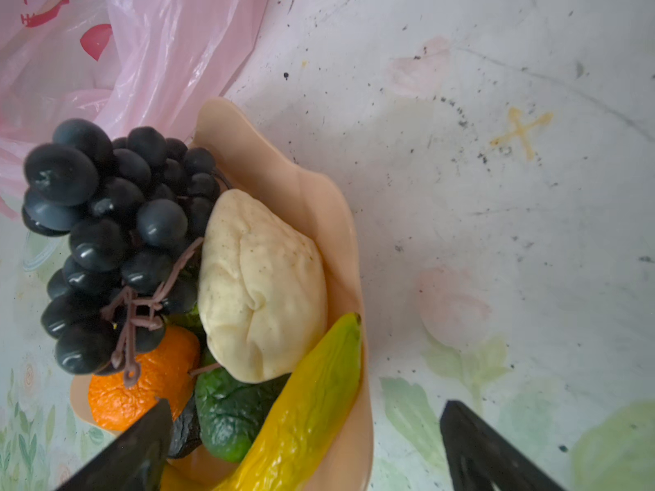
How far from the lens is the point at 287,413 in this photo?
100 millimetres

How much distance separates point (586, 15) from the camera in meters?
0.143

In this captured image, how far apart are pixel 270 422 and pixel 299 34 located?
241mm

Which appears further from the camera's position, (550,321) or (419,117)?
(419,117)

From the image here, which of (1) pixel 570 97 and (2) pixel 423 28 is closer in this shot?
(1) pixel 570 97

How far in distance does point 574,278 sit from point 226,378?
17.0 centimetres

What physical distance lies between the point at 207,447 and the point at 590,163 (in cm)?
22.1

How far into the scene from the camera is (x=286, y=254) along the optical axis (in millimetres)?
119

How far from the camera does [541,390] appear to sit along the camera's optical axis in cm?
13.4

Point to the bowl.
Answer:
[305,178]

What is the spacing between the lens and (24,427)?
39.3 cm

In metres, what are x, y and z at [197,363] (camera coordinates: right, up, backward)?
(-0.074, -0.063, -0.148)

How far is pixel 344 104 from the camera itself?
19.3cm

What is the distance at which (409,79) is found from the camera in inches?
6.92

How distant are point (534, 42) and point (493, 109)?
0.107 ft

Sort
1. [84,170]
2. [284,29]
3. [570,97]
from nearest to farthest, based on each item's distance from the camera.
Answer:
[84,170]
[570,97]
[284,29]

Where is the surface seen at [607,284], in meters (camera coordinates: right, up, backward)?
(0.121, -0.016, -0.129)

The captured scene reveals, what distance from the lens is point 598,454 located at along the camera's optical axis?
12.4 cm
